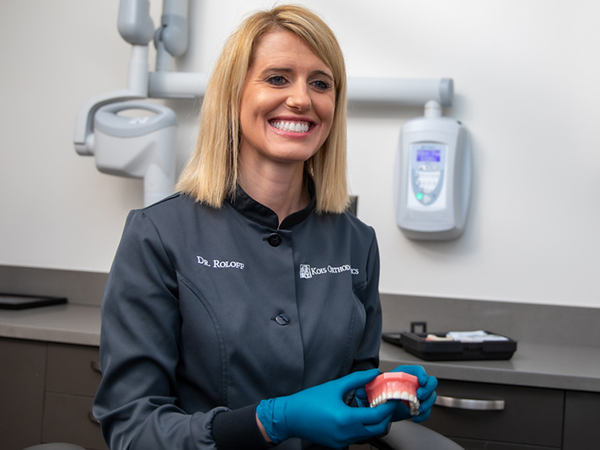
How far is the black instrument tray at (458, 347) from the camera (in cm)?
169.4
